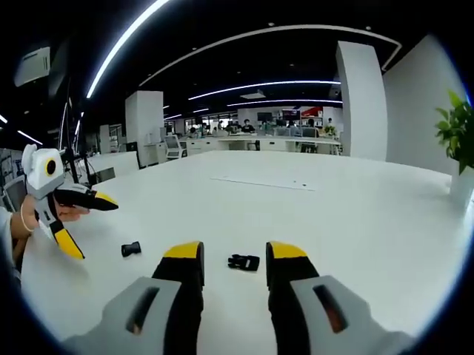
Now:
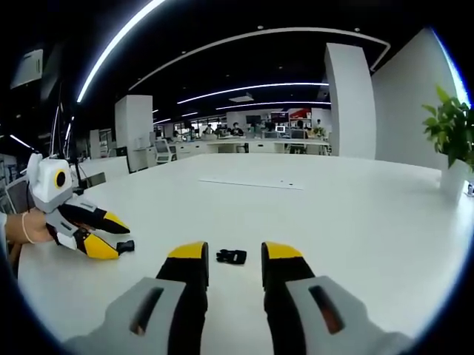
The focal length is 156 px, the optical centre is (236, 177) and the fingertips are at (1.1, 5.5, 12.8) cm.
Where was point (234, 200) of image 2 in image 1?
[244, 201]
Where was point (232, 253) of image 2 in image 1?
[244, 258]
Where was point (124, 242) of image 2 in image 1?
[129, 244]
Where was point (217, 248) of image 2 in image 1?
[228, 252]
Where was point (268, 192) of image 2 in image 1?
[279, 193]
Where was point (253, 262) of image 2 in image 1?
[263, 266]
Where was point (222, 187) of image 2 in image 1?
[231, 186]
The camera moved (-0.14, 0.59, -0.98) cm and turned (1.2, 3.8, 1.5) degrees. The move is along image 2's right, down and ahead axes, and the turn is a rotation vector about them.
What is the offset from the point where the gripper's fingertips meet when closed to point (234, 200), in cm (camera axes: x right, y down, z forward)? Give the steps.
Same point in image 1: (244, 201)
Lens distortion: small
Without the rotation = (244, 201) rotated by (-1.2, -3.8, -1.5) degrees = (234, 204)
Parallax in y = 204 - 200 = 4 px, too small to triangulate
Depth by eye ≈ 30.2 cm
Right of the camera = (x - centre x) × depth / focal length = (234 - 236) × 30.2 / 156 = -0.4 cm
Down from the camera = (y - centre y) × depth / focal length = (200 - 177) × 30.2 / 156 = 4.5 cm
Offset = (right, down, depth) - fingertips = (-0.4, 4.5, 30.2) - (1.1, 5.5, 12.8) = (-1.5, -1.0, 17.4) cm
Would the fingertips close on that exact spot? no
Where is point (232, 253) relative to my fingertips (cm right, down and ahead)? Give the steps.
Same point in image 1: (244, 258)
Lens distortion: too large to triangulate
Depth by eye ≈ 15.3 cm
Right of the camera ≈ -0.4 cm
Down from the camera ≈ 8.2 cm
Offset = (right, down, depth) - fingertips = (-0.4, 8.2, 15.3) - (1.1, 5.5, 12.8) = (-1.5, 2.7, 2.5) cm
Would the fingertips close on that exact spot? no
